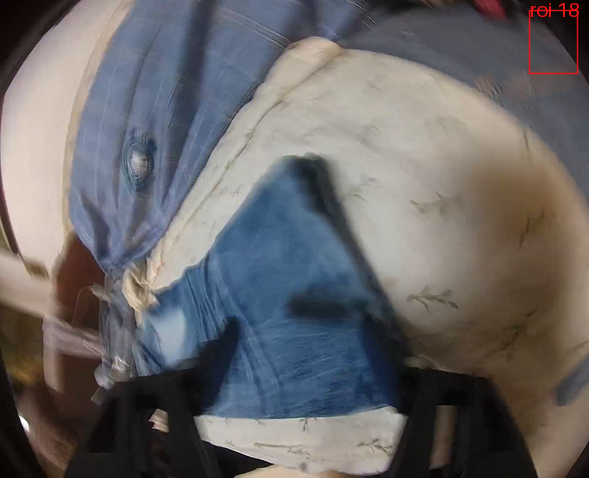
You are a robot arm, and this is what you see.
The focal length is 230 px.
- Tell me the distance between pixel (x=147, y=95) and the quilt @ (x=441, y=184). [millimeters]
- about 481 mm
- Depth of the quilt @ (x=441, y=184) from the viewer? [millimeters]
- about 106 mm
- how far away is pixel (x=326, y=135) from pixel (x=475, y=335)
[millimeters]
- about 187 mm
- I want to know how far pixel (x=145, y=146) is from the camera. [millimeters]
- about 357 mm
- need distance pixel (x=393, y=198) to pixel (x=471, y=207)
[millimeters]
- about 50 mm
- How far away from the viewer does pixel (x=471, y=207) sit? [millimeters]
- about 92 mm
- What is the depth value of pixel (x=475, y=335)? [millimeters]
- about 83 mm
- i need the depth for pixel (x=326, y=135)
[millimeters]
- about 178 mm
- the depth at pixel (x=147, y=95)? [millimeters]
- about 273 mm
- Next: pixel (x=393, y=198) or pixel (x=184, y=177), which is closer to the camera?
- pixel (x=393, y=198)
